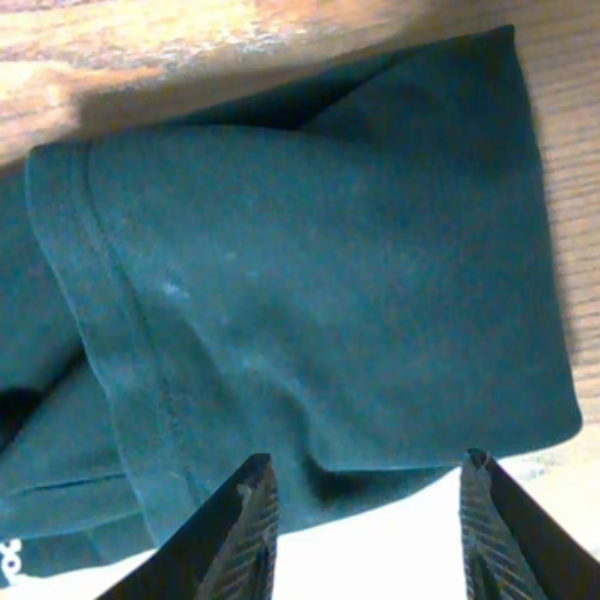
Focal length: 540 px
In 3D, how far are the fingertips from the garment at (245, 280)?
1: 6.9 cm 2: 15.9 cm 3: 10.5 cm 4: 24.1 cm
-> 3
